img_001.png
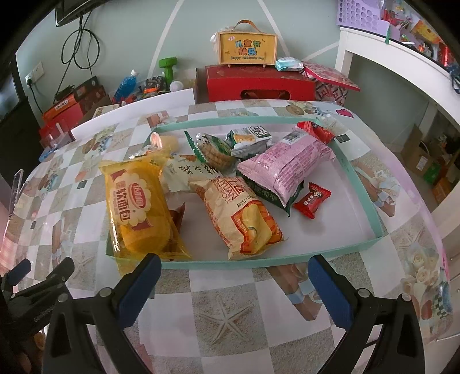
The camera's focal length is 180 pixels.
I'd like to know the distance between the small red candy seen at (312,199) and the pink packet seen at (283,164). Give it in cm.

6.1 centimetres

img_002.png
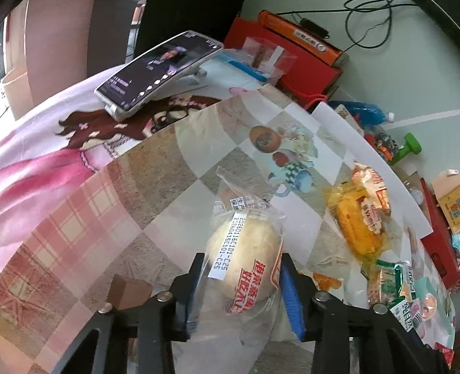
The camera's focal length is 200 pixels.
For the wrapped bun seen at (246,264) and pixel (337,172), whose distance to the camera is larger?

Pixel (337,172)

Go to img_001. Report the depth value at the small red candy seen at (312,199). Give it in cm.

18.5 centimetres

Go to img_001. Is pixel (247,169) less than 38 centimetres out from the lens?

Yes

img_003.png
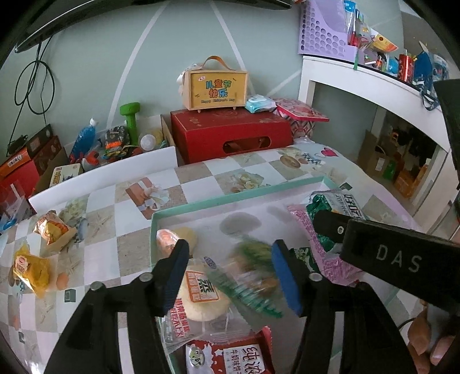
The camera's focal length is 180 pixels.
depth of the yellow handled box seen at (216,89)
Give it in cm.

49.0 centimetres

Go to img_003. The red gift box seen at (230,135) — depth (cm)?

44.2 centimetres

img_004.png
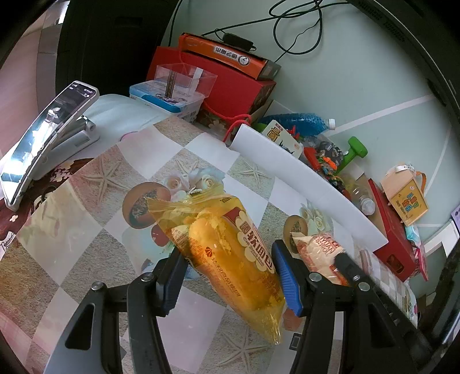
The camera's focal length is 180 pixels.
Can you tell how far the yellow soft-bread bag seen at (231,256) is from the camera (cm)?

8.9 centimetres

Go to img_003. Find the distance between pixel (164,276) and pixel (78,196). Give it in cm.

36.0 centimetres

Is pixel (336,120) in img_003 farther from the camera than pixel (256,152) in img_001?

Yes

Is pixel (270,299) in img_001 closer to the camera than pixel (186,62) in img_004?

Yes

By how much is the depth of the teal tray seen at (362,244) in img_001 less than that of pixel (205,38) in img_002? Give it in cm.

8.8 centimetres

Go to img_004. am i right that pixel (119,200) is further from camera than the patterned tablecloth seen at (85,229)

Yes

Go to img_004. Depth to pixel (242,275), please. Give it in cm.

8.8 centimetres

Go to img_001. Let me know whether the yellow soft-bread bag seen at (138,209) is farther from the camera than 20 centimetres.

No

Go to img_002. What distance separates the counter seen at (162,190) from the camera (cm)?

15.0 centimetres

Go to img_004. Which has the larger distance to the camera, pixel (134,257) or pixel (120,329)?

Pixel (134,257)

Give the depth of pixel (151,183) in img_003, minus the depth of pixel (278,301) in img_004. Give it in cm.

20.6 centimetres

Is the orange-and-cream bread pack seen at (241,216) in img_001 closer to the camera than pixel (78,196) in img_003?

Yes

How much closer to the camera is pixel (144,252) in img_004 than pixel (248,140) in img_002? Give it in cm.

10.0 centimetres

